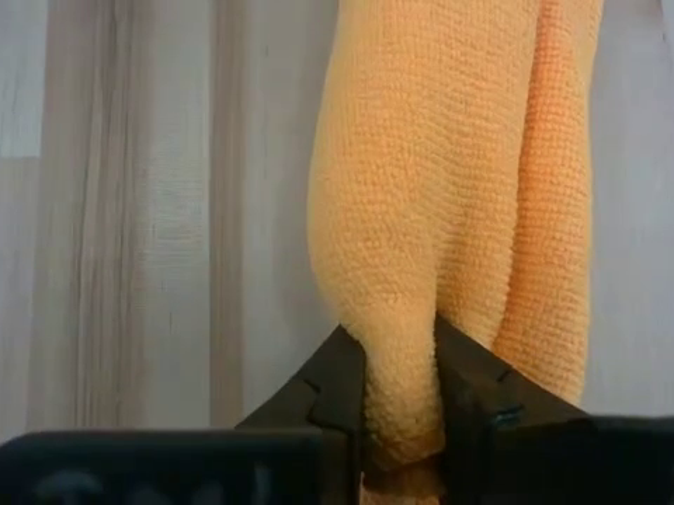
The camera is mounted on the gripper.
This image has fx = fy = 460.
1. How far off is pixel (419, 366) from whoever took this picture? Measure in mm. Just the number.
85
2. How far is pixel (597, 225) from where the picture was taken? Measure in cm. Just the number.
12.0
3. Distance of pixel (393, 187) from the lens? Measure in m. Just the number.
0.092
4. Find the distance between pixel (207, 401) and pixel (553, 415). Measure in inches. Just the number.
3.2
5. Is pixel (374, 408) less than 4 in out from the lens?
Yes
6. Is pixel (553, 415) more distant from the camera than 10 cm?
No
